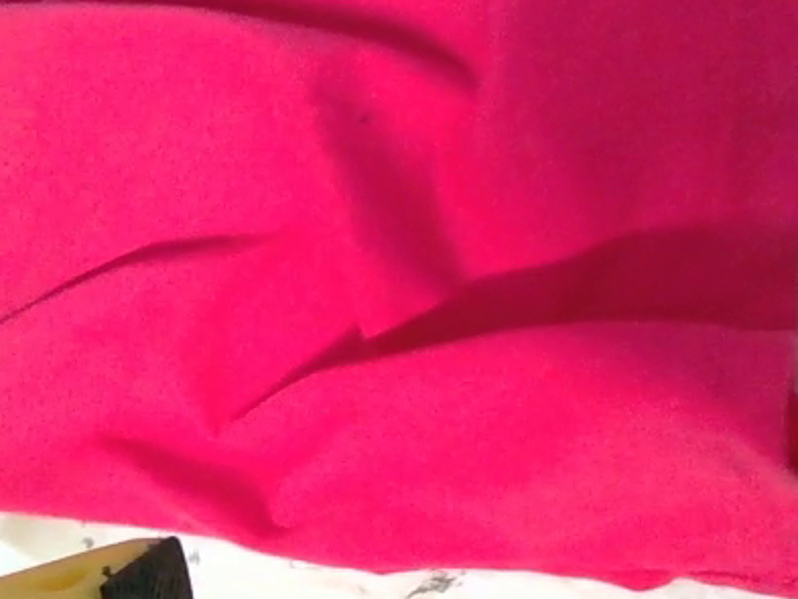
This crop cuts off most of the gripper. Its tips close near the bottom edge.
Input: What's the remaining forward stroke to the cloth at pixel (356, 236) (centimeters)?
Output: 12.7 cm ahead.
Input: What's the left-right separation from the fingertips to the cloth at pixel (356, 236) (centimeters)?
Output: That's 4.0 cm left.
